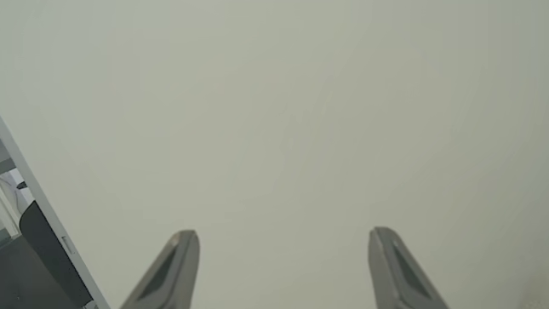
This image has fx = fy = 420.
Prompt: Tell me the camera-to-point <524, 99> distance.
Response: About 66.4 centimetres

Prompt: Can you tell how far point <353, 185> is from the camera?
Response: About 73.3 centimetres

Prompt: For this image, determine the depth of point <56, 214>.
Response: About 81.6 centimetres

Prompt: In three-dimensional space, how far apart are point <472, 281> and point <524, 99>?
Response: About 33.2 centimetres

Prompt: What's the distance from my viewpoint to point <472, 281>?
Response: About 75.2 centimetres

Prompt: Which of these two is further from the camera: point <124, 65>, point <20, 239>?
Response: Point <20, 239>

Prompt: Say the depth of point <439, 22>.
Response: About 65.1 centimetres

